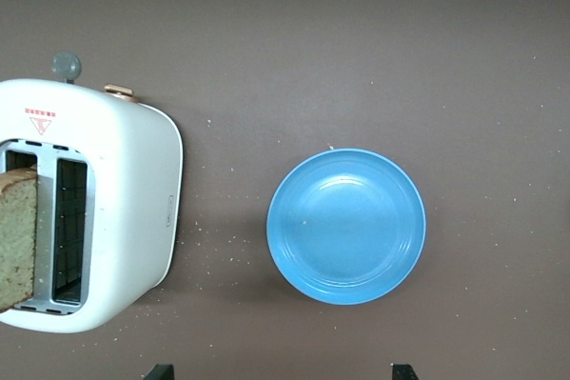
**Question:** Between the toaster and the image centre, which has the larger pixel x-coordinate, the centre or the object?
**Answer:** The centre.

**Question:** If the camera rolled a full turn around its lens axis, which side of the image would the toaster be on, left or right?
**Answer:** Left.

